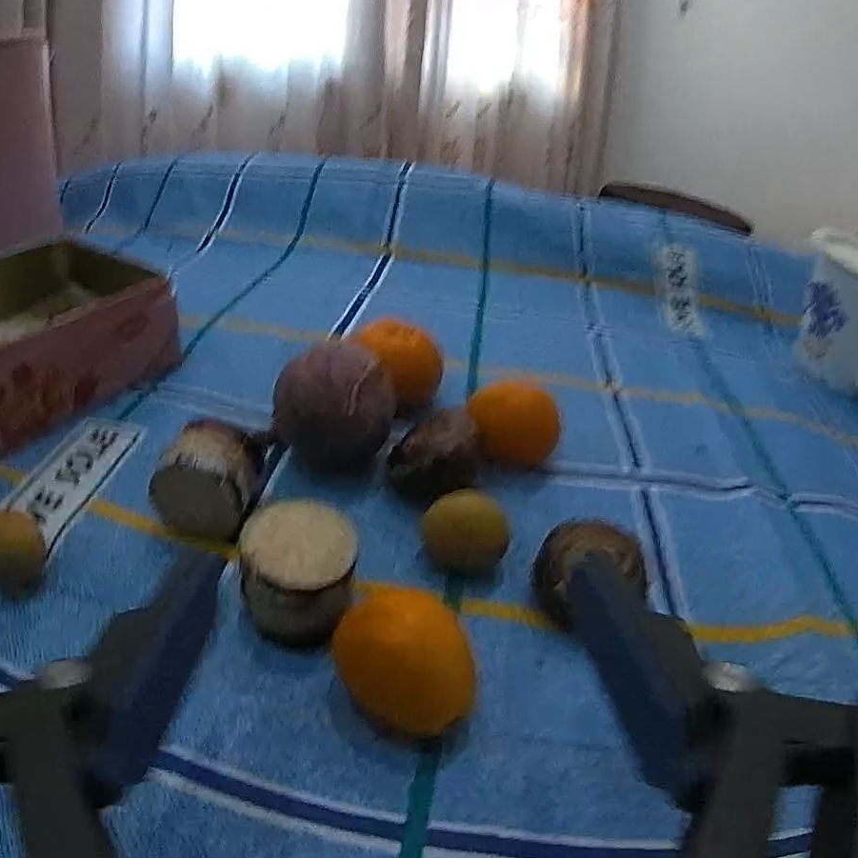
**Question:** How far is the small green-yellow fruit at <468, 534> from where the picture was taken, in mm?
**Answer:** ~179 mm

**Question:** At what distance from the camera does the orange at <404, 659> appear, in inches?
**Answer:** ~5.0 in

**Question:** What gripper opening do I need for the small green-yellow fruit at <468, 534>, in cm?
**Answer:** ~2.8 cm

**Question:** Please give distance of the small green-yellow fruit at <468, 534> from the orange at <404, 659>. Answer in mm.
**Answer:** ~59 mm

